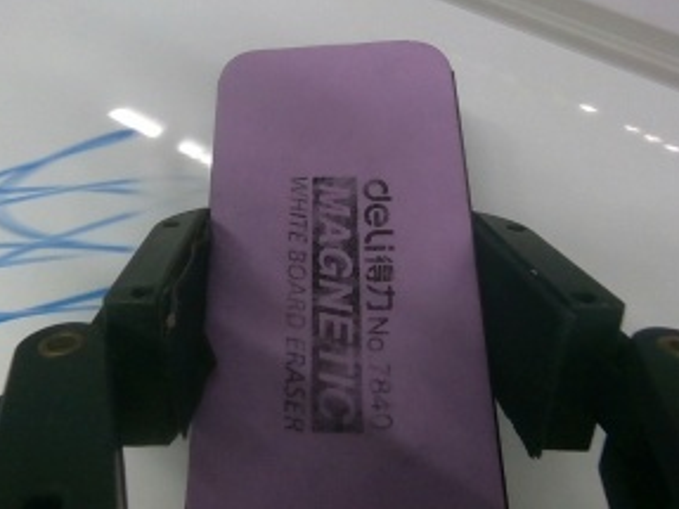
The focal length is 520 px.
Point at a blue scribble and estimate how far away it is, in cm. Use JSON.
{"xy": [5, 190], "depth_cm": 13.3}
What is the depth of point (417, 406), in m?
0.077
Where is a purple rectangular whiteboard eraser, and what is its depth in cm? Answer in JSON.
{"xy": [344, 422], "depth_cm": 7.7}
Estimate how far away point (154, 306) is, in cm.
6.6
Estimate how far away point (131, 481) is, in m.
0.105
